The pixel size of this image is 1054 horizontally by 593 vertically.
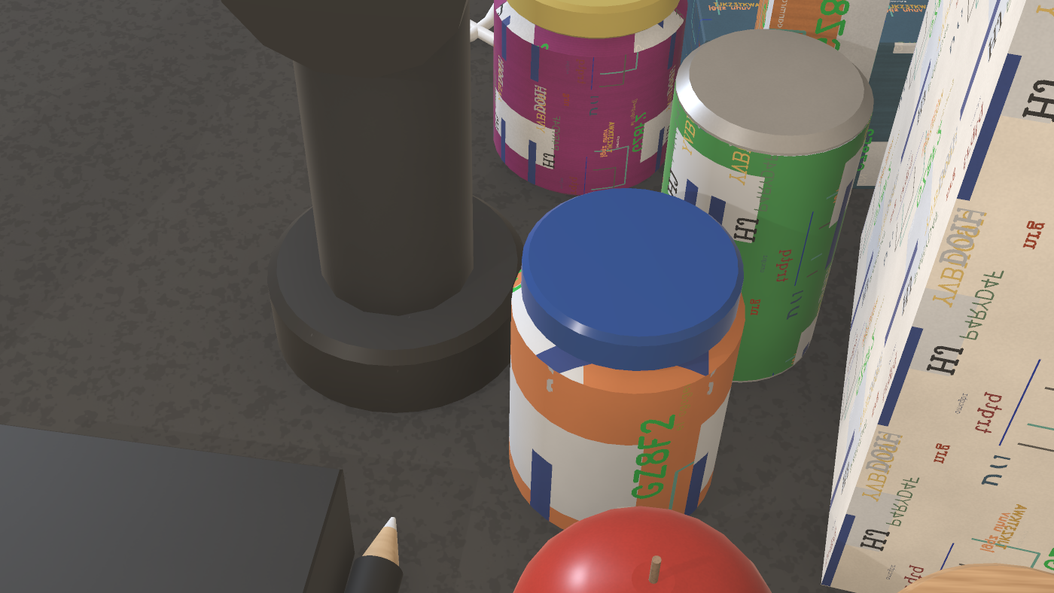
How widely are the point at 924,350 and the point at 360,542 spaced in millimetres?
204

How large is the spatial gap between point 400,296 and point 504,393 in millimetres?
60

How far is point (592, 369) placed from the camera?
1.271ft

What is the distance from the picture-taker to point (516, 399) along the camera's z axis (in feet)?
1.40

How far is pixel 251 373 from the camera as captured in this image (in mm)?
500

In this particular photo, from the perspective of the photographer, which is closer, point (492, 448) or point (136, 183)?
point (492, 448)

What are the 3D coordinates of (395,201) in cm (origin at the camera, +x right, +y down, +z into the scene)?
(-4.4, -3.2, 43.4)

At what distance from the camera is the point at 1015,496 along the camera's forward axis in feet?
1.26

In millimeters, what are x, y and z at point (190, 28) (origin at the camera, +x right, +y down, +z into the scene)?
(-169, -134, 653)

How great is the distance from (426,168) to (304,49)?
0.218 ft

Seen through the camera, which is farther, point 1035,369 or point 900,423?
point 900,423

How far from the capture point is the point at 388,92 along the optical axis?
1.316 ft

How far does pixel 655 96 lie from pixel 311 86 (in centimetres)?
17.8

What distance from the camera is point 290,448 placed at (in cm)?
47.6

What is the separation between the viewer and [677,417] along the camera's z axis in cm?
39.9

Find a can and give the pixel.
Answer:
[771, 173]

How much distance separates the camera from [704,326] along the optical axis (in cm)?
38.0
